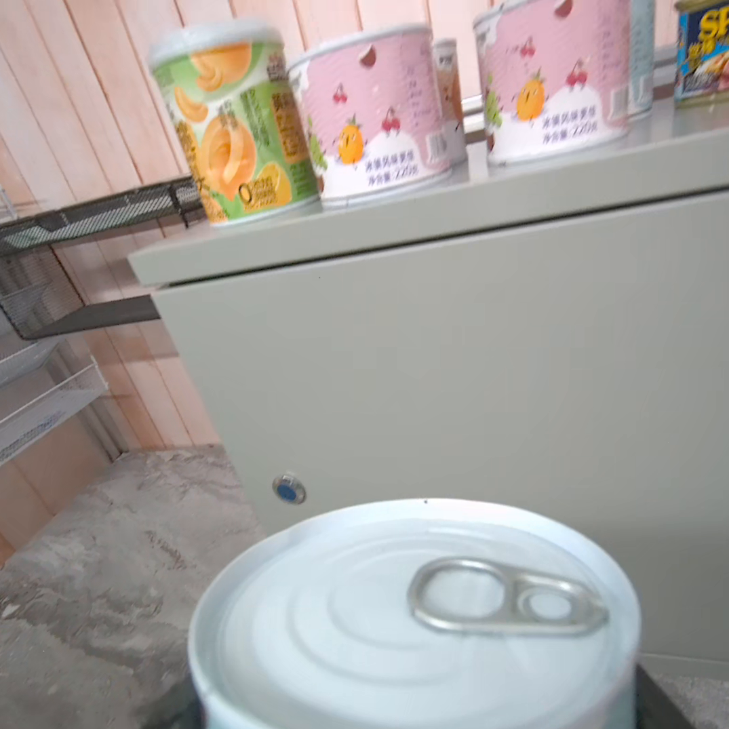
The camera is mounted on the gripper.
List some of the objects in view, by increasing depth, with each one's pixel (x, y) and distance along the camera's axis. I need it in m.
pink can: [555, 74]; 0.206 m
pink can: [369, 102]; 0.207 m
green orange can: [228, 97]; 0.242 m

